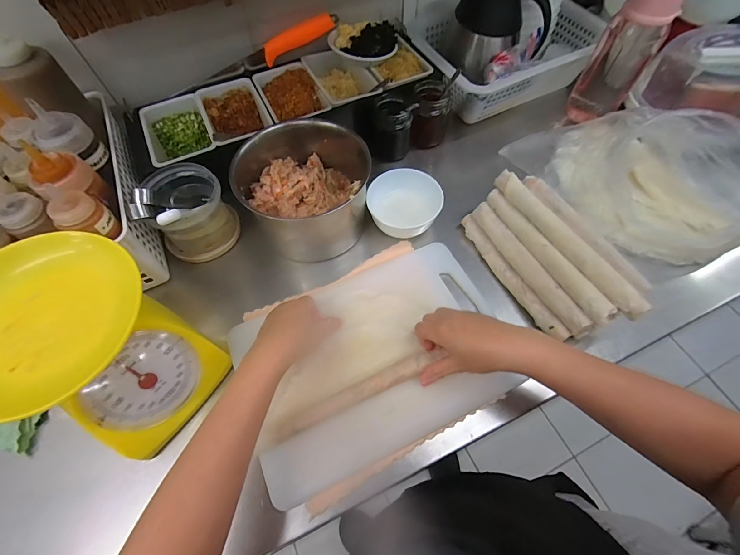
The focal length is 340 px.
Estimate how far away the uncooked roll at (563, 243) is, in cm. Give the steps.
Opposite edges: (502, 172), (647, 310)
True size ≈ 24.7 cm
Size in the image = √((647 − 502)² + (310 − 172)²) = 200 px
Distance = focal length × true size / size in the image = 340 × 24.7 / 200 = 42.0 cm
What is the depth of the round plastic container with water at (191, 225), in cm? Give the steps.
Opposite edges: (148, 176), (230, 249)
True size ≈ 15.4 cm
Size in the image = √((230 − 148)² + (249 − 176)²) = 110 px
Distance = focal length × true size / size in the image = 340 × 15.4 / 110 = 47.6 cm
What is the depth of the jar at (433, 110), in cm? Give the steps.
Opposite edges: (432, 79), (427, 149)
True size ≈ 11.7 cm
Size in the image = √((432 − 427)² + (149 − 79)²) = 70 px
Distance = focal length × true size / size in the image = 340 × 11.7 / 70 = 56.8 cm
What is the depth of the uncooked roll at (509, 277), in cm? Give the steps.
Opposite edges: (461, 221), (562, 339)
True size ≈ 20.6 cm
Size in the image = √((562 − 461)² + (339 − 221)²) = 155 px
Distance = focal length × true size / size in the image = 340 × 20.6 / 155 = 45.2 cm
